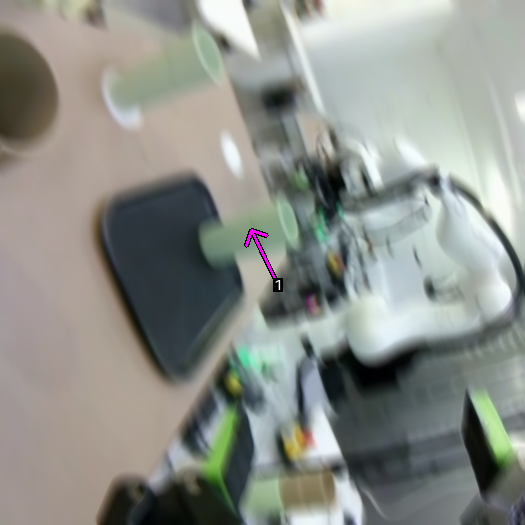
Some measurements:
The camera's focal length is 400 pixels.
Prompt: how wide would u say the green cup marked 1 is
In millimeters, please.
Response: Probably around 71mm.

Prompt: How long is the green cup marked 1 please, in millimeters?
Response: Around 176mm long.

